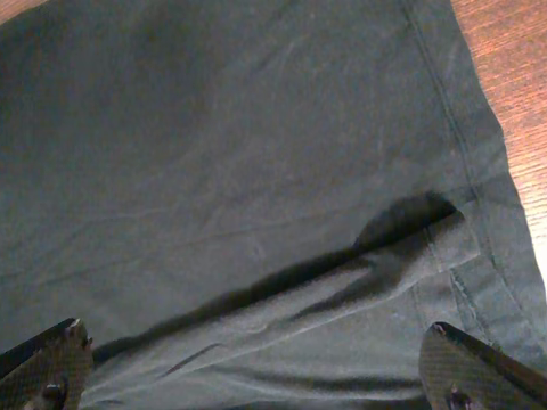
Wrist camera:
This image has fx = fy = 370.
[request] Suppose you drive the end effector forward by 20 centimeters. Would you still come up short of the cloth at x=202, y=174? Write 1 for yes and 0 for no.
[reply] 0
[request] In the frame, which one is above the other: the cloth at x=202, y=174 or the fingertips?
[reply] the cloth at x=202, y=174
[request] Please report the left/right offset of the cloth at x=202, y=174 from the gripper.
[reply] left: 3.8 centimeters
